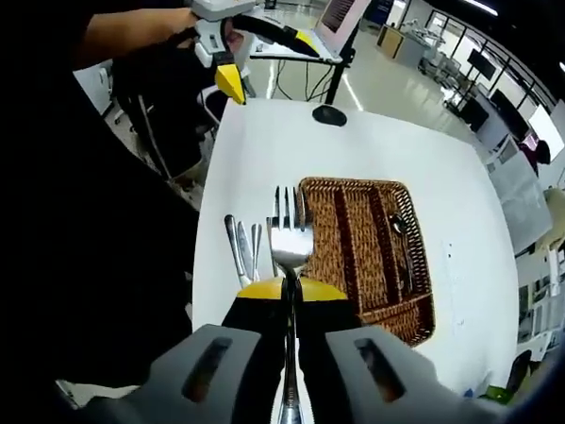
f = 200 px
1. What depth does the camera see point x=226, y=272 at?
Estimated at 0.321 metres.
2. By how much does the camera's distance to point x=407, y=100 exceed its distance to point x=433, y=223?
Point x=407, y=100 is farther by 1.843 metres.
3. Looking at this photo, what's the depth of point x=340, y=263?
Depth: 0.349 metres.
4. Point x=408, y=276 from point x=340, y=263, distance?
About 0.163 metres.
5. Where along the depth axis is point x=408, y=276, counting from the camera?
I'd say 0.345 metres.
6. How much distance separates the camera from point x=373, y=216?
Point x=373, y=216 sits about 0.397 metres away.
